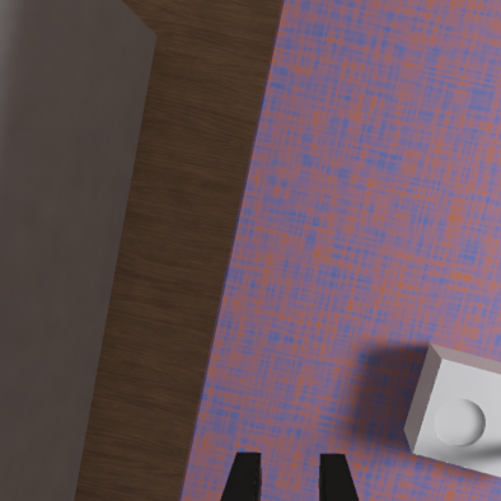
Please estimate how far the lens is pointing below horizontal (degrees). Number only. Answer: 82
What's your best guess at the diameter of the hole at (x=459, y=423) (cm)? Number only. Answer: 3.1
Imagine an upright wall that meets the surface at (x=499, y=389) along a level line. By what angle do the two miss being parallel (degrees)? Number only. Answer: 90
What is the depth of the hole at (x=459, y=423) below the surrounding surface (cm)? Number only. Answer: 0.4
